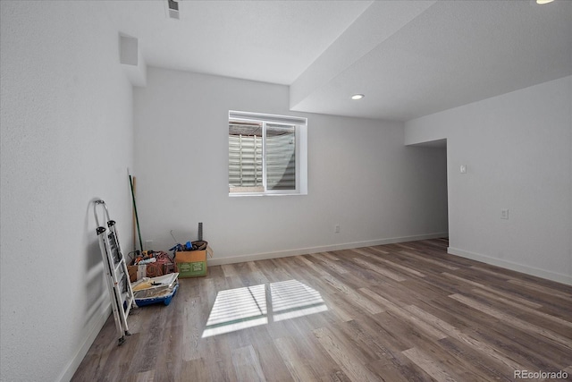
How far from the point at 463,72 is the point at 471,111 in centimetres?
133

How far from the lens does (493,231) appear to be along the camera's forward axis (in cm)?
343

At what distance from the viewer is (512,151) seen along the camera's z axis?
3223mm

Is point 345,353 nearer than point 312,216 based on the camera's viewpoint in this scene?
Yes

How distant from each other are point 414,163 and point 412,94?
1.97 meters

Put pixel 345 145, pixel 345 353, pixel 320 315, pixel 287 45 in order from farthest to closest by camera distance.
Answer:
pixel 345 145
pixel 287 45
pixel 320 315
pixel 345 353

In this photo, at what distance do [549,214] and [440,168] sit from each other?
237cm

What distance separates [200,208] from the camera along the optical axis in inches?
134

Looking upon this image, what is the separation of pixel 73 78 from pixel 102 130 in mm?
556

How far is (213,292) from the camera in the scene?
2615 millimetres

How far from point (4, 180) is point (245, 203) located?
8.87 feet

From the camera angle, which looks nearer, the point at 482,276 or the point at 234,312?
the point at 234,312

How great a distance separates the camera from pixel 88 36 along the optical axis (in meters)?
1.80

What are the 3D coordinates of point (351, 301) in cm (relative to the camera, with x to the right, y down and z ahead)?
(61, 103, 238)

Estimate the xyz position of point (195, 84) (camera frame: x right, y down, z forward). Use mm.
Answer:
(-1194, -1400, 3363)

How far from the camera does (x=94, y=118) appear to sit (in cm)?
188

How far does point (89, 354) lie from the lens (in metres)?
1.66

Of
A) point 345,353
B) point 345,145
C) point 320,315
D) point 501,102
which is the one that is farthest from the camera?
point 345,145

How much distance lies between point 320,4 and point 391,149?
320cm

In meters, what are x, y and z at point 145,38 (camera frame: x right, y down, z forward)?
(-1.43, -1.55, 2.59)

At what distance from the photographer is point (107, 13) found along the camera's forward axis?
219 cm

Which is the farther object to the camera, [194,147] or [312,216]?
[312,216]

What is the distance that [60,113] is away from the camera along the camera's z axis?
140cm
